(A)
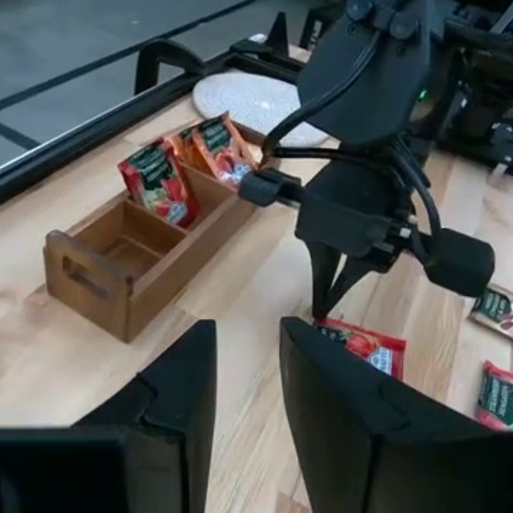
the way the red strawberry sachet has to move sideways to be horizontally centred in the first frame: left.
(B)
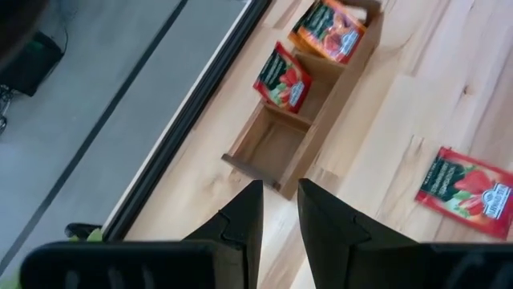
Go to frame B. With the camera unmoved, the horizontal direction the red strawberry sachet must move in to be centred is left.
